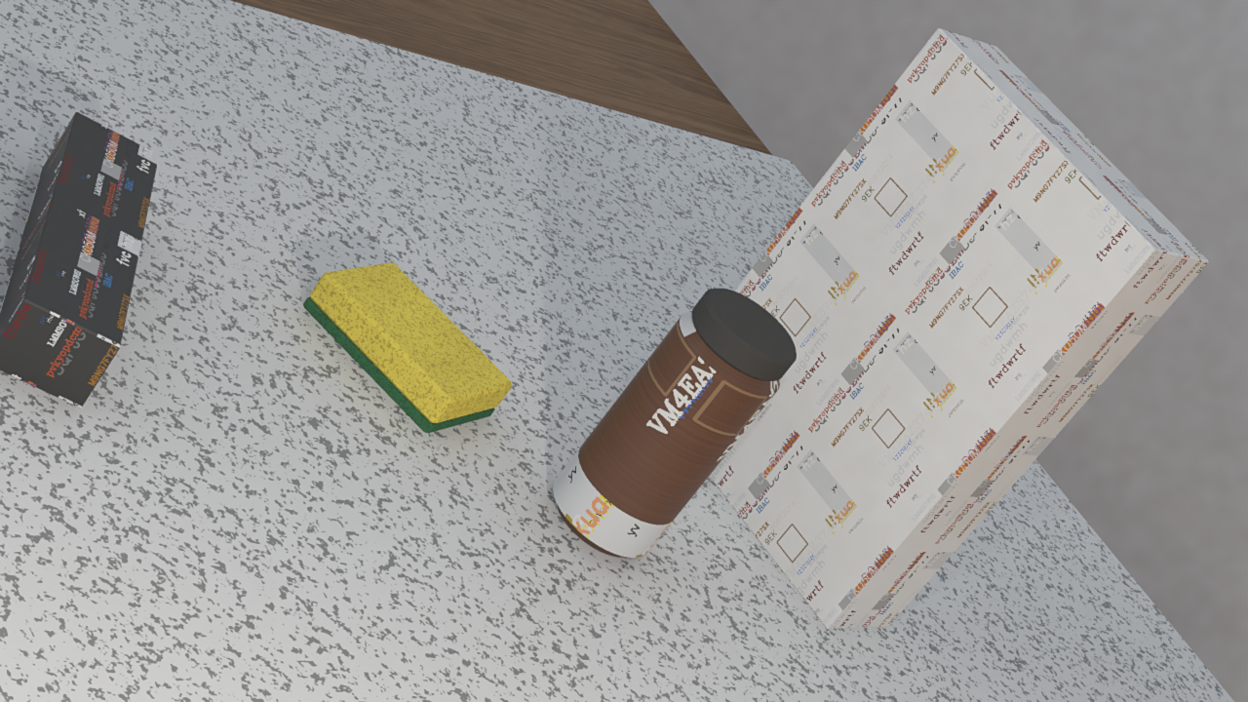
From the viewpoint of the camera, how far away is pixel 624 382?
1.378 meters

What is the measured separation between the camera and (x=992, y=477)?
1263 millimetres

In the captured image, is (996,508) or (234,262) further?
(996,508)

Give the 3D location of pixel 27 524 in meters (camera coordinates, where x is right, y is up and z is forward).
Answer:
(-0.242, -0.070, 0.951)

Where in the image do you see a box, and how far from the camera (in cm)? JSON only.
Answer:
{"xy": [77, 261], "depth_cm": 105.2}

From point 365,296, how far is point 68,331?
0.230m

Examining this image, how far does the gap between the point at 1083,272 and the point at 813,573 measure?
22.9 cm

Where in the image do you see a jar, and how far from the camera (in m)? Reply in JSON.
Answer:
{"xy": [674, 423], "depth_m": 1.165}

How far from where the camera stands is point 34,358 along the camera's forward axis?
1019 millimetres

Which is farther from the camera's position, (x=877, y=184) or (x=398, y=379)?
(x=877, y=184)

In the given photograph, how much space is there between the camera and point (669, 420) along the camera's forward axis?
1.165m

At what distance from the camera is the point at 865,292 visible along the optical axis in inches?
50.62

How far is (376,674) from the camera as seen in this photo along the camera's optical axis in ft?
3.320

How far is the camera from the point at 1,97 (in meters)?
1.206

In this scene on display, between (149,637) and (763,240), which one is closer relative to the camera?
(149,637)

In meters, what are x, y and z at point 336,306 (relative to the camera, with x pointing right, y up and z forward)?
(-0.148, 0.023, 1.211)

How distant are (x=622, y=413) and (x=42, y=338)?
30.4cm

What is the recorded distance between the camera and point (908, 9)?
13.760 ft

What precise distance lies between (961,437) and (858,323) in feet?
0.301
